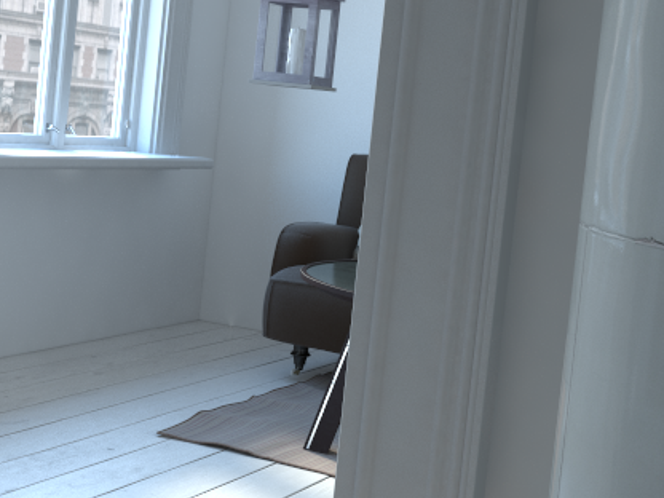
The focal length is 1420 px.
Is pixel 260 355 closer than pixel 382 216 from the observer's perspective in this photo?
No

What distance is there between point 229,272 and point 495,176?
4.79m

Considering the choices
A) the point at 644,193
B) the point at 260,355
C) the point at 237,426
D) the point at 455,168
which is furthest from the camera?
the point at 260,355

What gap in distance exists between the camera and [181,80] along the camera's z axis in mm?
5835

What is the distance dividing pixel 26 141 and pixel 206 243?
1389 mm

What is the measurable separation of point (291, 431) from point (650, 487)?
341 centimetres

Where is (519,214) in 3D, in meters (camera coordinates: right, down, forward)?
(0.21, -0.04, 1.63)

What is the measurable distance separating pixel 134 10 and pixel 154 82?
0.30 meters

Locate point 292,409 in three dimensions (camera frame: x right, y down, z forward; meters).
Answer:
(-0.13, 0.53, 4.70)

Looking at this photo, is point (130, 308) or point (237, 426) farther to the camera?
point (130, 308)

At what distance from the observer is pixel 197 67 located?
6067 mm

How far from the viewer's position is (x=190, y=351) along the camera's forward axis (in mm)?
5587

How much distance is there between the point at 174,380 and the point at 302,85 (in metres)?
1.17

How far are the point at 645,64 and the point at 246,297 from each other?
208 inches

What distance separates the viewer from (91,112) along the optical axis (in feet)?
18.2

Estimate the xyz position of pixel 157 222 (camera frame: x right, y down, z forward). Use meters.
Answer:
(-0.74, -0.11, 5.95)

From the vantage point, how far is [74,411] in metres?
4.40

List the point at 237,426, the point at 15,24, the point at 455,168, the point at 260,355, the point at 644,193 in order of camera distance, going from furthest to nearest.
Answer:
the point at 260,355
the point at 15,24
the point at 237,426
the point at 455,168
the point at 644,193

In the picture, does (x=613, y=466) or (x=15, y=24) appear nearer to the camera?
(x=613, y=466)

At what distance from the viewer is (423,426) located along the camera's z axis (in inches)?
64.2

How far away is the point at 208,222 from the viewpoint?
635 centimetres

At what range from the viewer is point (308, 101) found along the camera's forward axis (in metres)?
6.11

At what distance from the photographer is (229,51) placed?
20.5 feet
